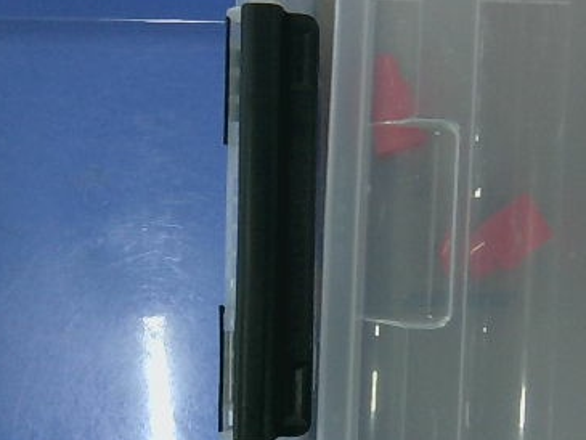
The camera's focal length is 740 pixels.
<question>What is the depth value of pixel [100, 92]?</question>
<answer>roughly 48.0 centimetres</answer>
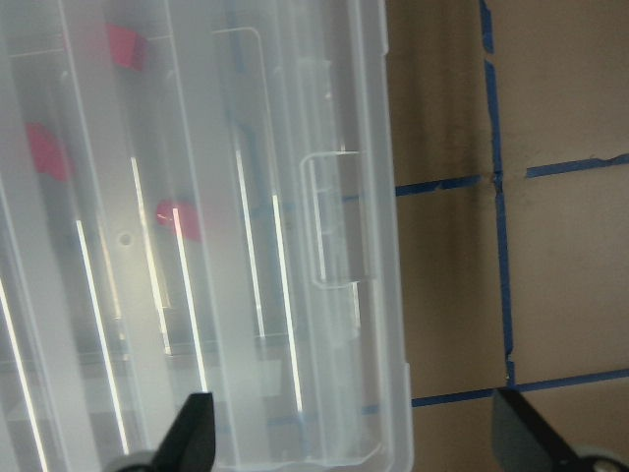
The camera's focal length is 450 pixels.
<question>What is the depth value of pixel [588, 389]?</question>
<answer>roughly 50.5 centimetres</answer>
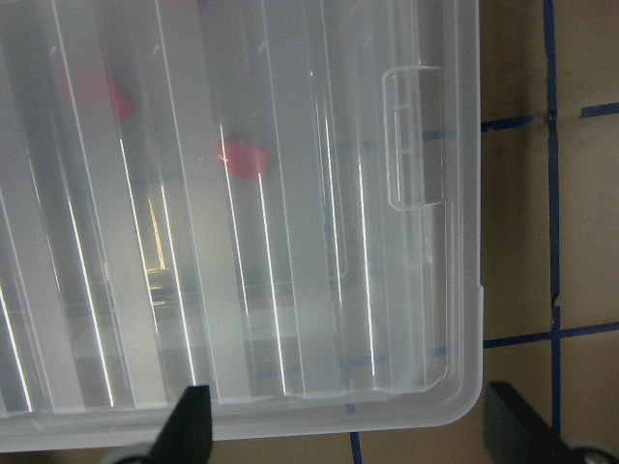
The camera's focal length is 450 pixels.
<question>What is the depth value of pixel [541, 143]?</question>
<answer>roughly 44.6 centimetres</answer>
